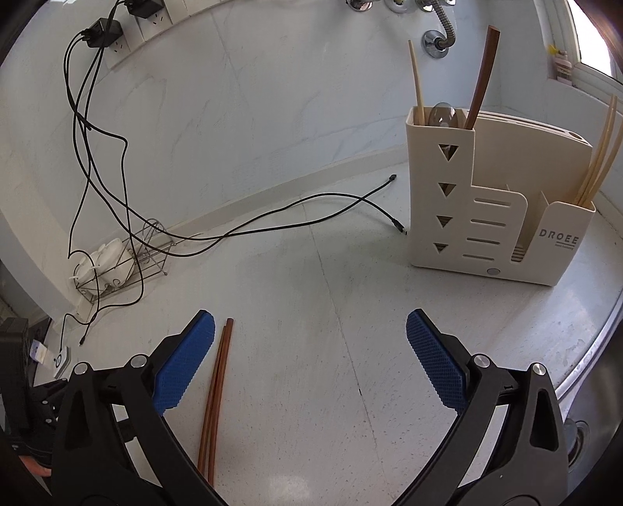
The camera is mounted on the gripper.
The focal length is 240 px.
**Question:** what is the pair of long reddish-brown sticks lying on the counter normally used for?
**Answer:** they're chopsticks, used for picking up food when eating or cooking.

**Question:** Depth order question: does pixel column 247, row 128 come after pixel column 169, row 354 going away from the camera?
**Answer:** Yes

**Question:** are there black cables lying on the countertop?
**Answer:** yes, there are

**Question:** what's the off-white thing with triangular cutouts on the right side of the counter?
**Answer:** a utensil holder

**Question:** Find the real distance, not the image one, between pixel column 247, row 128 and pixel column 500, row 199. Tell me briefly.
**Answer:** Pixel column 247, row 128 and pixel column 500, row 199 sit about 38.5cm from each other.

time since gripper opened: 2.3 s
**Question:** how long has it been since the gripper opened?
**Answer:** 2.3 seconds

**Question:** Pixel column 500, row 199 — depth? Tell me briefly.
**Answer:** The camera is separated from pixel column 500, row 199 by 15.5cm.

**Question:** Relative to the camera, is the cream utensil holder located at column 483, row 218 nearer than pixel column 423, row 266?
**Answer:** Yes

